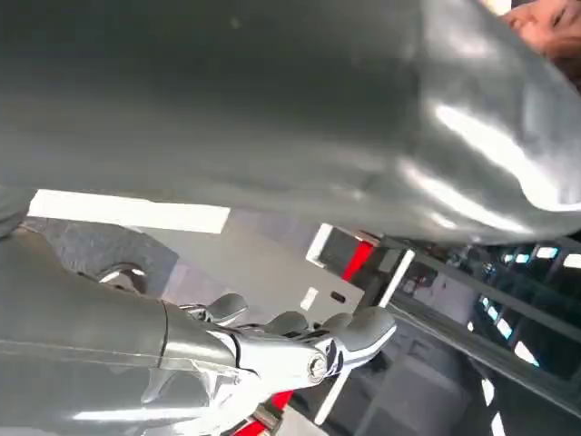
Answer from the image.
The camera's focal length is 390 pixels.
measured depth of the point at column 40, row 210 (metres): 0.4
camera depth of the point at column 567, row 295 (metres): 3.0
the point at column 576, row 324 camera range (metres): 2.9
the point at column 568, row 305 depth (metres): 3.0
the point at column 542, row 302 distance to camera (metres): 3.1
